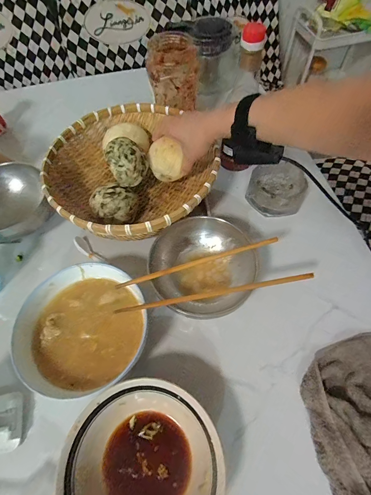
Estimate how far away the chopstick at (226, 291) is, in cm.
36.0
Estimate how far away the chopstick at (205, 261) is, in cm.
37.5
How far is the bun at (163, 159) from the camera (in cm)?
49.8
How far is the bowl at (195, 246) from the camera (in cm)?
41.9
